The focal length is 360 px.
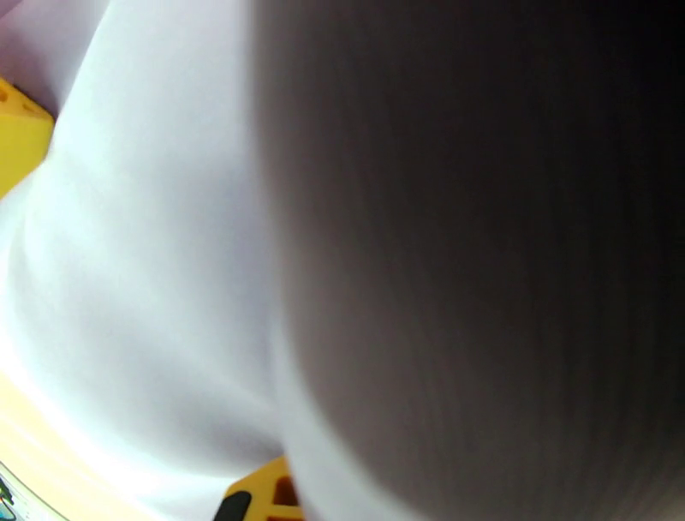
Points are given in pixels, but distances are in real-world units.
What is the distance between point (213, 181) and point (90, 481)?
0.570 feet

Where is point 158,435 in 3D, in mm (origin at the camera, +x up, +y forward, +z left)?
(-57, 101, 68)

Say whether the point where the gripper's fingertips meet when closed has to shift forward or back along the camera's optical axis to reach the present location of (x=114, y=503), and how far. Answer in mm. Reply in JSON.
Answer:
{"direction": "forward", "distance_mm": 33}

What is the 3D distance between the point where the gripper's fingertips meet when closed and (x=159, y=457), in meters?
0.08

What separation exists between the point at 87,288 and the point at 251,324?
5.7cm

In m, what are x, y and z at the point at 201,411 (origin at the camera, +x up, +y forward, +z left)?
(-0.043, 0.096, 0.046)

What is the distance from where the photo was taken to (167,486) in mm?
110

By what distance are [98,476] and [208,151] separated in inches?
6.44

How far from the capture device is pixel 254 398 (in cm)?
9.2

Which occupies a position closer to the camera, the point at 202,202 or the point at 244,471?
the point at 202,202

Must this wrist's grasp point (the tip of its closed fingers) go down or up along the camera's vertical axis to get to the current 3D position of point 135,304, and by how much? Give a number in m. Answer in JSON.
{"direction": "up", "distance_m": 0.039}

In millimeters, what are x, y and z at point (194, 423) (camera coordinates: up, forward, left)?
(-48, 97, 50)

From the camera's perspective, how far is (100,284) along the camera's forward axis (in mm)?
86

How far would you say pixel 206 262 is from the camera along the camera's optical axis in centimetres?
8.3

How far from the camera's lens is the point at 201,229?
0.264ft

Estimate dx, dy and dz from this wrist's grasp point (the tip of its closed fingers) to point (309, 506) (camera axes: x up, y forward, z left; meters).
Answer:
(0.003, -0.032, 0.011)

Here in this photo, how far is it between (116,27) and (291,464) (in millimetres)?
125

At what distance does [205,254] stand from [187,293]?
0.039 ft

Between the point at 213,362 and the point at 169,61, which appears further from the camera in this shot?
the point at 213,362

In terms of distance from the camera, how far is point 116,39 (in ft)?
0.22

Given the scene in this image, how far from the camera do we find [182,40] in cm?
6.7

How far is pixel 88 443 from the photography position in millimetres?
109

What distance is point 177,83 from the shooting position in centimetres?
7.0

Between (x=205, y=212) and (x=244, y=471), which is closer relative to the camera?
(x=205, y=212)

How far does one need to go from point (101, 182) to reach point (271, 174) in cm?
5.1
